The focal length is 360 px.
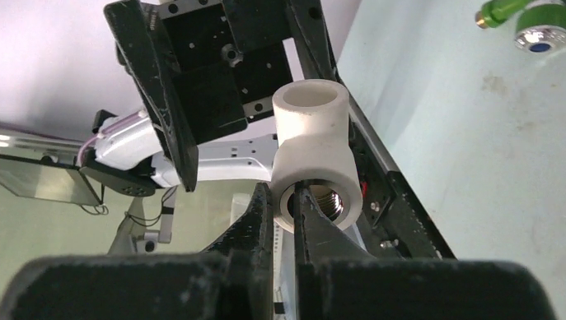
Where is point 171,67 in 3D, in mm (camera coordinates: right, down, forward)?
(-75, -63, 238)

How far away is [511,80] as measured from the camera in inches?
13.26

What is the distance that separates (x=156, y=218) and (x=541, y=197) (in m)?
0.850

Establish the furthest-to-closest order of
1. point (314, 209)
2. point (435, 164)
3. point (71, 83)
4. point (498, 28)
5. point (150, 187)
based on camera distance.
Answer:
point (71, 83), point (150, 187), point (435, 164), point (498, 28), point (314, 209)

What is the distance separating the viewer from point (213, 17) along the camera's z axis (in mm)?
238

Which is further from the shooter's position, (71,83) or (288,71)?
(71,83)

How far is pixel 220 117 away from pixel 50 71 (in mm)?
652

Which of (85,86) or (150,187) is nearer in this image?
(150,187)

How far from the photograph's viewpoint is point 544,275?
28.8 cm

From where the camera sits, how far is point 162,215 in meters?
0.904

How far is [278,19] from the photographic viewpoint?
0.229 m

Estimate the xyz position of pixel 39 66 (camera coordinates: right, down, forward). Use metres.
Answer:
(-0.489, -0.189, 0.703)

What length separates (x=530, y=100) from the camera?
315mm

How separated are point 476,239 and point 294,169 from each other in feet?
0.991

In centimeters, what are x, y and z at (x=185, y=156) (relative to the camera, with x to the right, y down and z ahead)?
(-5.1, -0.2, 18.6)

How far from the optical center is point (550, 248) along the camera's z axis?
0.938 ft

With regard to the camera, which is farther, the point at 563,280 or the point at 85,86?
the point at 85,86

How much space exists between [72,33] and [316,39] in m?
0.659

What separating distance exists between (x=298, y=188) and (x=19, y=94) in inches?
32.94

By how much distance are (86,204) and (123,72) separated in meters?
0.410

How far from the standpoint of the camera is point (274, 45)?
24.8 cm

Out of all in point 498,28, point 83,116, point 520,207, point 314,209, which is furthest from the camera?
point 83,116

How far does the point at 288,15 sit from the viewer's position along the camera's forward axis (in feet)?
0.695
